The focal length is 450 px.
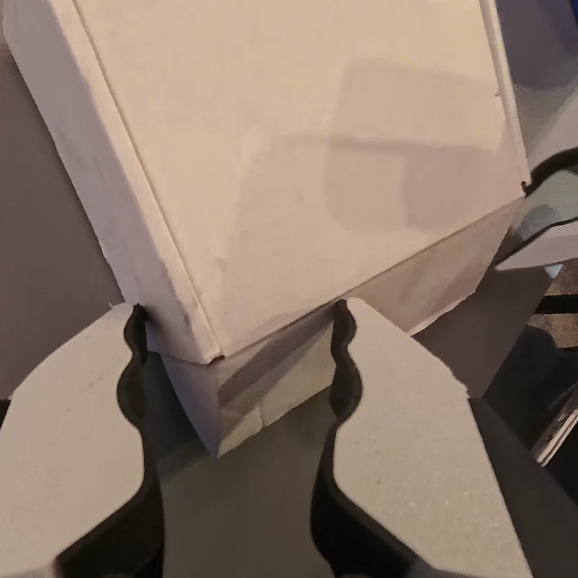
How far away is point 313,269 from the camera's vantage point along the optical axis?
5.23 inches

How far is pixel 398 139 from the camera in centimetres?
15.5

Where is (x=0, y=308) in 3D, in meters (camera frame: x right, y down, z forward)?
(-0.089, 0.006, 0.131)

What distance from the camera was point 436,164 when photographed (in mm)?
165

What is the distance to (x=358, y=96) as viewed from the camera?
146 millimetres

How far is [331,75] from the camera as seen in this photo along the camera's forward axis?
0.140 m

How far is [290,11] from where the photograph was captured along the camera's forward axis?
0.134m

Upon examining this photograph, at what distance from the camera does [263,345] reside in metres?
0.124

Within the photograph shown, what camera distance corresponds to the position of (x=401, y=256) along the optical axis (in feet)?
0.504

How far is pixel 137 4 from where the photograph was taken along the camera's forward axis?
0.109m
